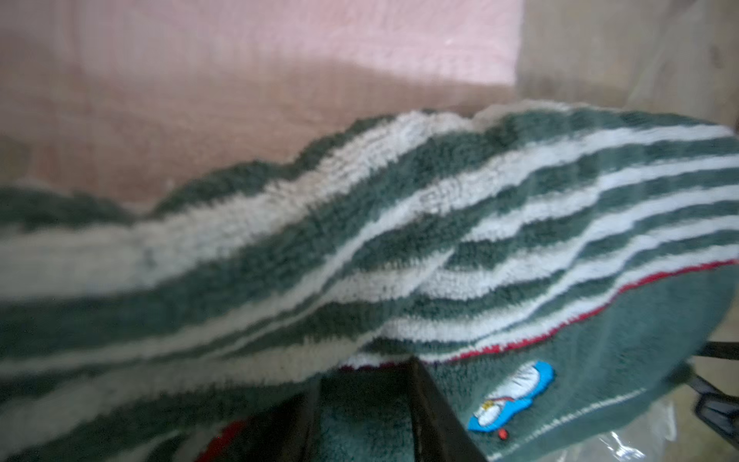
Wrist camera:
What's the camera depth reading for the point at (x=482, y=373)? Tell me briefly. The camera is separated from the point at (x=482, y=373) by 11.5 cm.
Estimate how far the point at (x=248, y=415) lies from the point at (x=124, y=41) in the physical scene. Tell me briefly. The point at (x=124, y=41) and the point at (x=248, y=415) are 10.4 cm apart.
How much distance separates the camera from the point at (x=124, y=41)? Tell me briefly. From the lens, the point at (x=124, y=41) is about 7.0 cm away.
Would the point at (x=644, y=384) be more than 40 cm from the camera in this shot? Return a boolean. false
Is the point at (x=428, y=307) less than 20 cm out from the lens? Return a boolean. true
